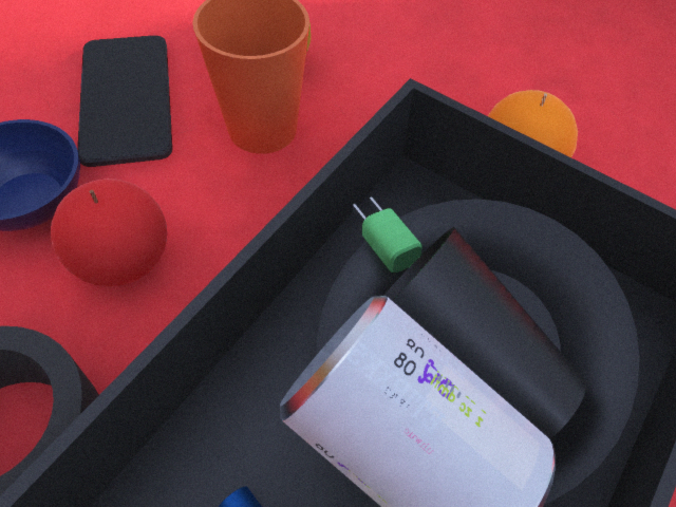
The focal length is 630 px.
i need the depth for the can at (x=415, y=419)
[cm] Answer: 26 cm.
i need the depth for the spot at pixel (x=474, y=398)
[cm] Answer: 27 cm.
i need the depth for the spot at pixel (x=3, y=221)
[cm] Answer: 43 cm.
